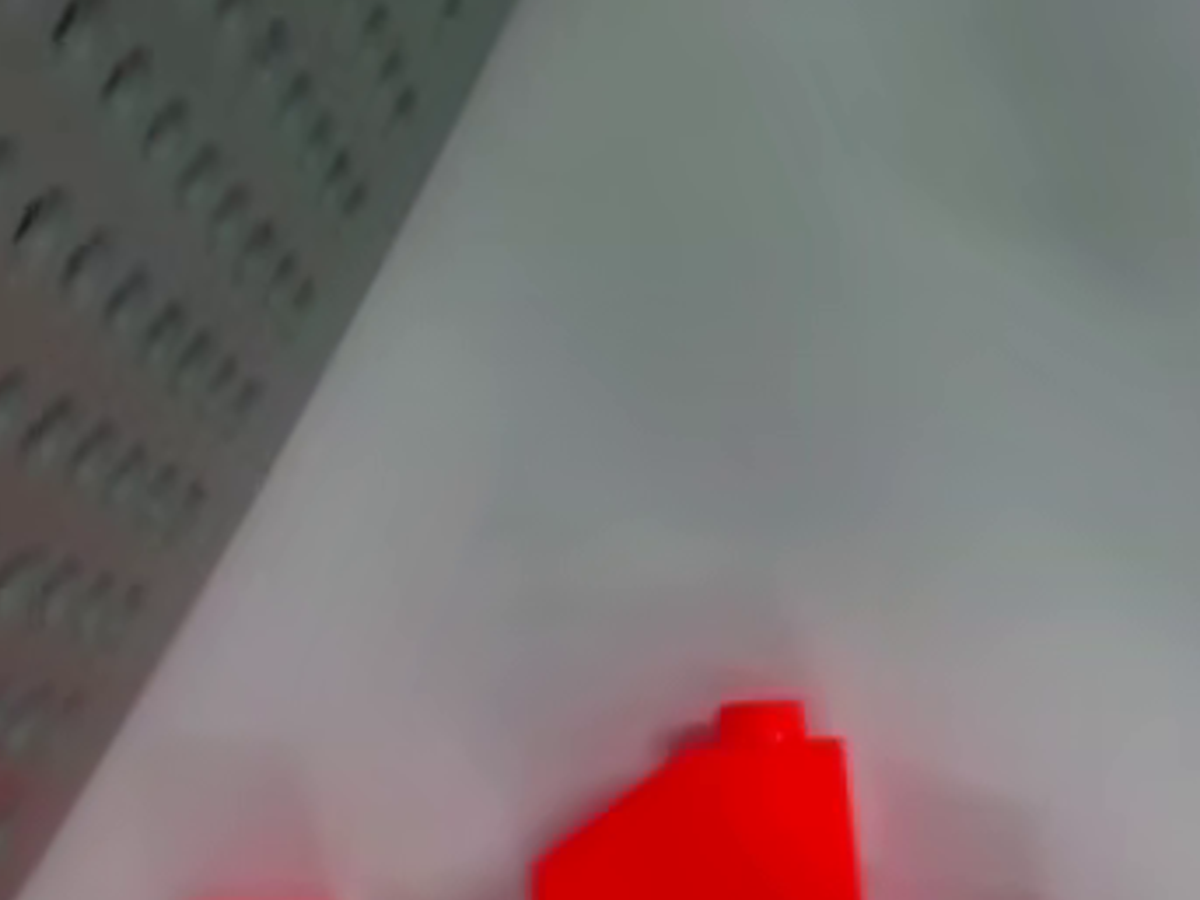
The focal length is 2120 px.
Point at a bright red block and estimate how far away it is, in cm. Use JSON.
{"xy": [725, 856], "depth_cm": 20.2}
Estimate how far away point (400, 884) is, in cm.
21.3
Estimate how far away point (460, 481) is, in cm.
22.3
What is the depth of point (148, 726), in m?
0.217
